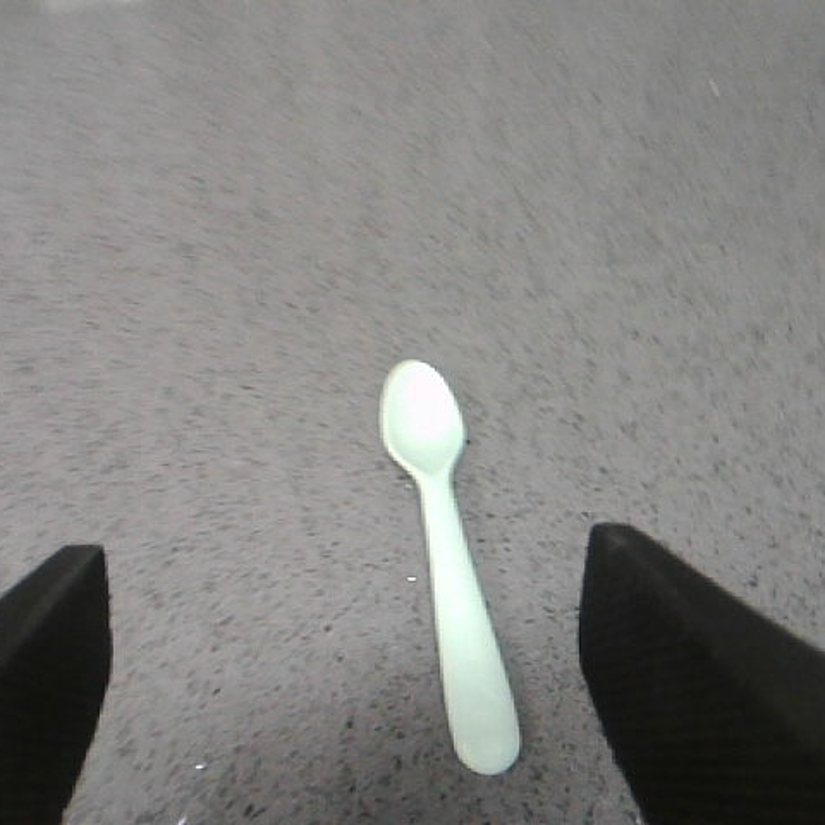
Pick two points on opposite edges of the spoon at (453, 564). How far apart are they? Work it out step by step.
Actual size ≈ 16.3 cm
Endpoints: (407, 362), (501, 771)
Size in the image = √((501 − 407)² + (771 − 362)²) = 420 px
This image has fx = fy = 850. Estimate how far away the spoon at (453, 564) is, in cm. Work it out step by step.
Distance = focal length × actual size / size in the image = 850 × 16.3 / 420 = 33.0 cm
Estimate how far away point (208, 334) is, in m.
0.406
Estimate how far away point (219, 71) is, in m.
0.540
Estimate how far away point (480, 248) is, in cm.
42.6
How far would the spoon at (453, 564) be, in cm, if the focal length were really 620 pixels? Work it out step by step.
Distance = focal length × actual size / size in the image = 620 × 16.3 / 420 = 24.1 cm
